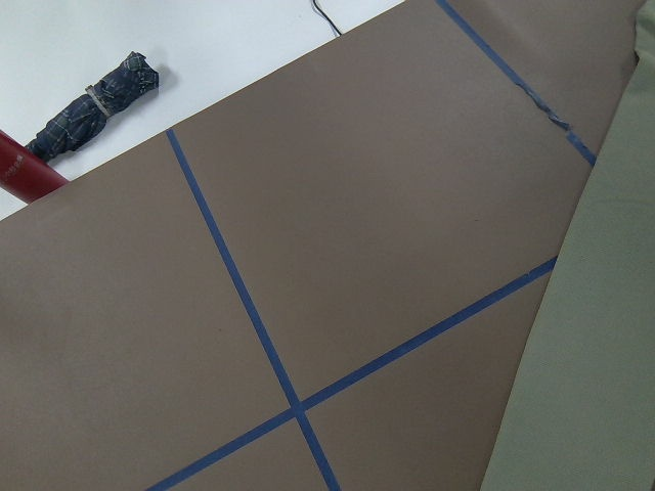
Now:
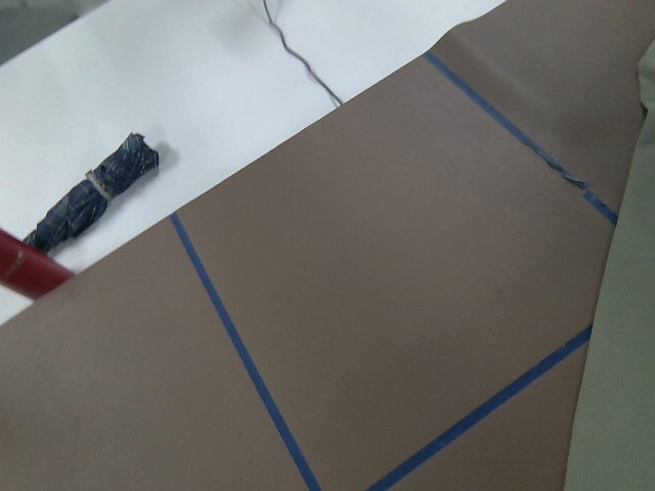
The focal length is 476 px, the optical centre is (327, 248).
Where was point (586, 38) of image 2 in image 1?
out of view
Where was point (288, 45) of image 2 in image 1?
out of view
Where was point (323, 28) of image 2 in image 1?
out of view
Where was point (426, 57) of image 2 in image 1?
out of view
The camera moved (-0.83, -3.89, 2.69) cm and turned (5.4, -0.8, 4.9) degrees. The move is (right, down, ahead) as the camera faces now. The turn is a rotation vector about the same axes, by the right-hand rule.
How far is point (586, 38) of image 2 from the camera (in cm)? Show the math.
Match in image 1: out of view, so can't triangulate
Estimated depth ~ 58.1 cm
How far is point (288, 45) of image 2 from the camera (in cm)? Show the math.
Match in image 1: out of view, so can't triangulate
Estimated depth ~ 76.4 cm
